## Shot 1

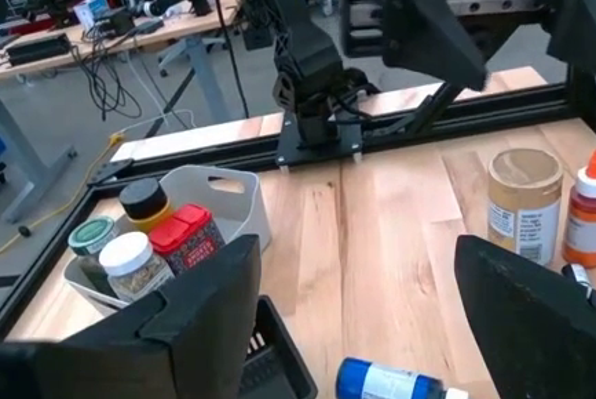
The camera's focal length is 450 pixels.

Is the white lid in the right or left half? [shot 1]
left
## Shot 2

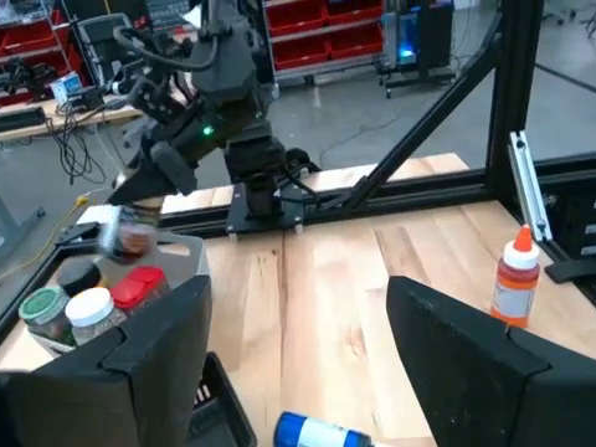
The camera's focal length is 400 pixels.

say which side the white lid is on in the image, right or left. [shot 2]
left
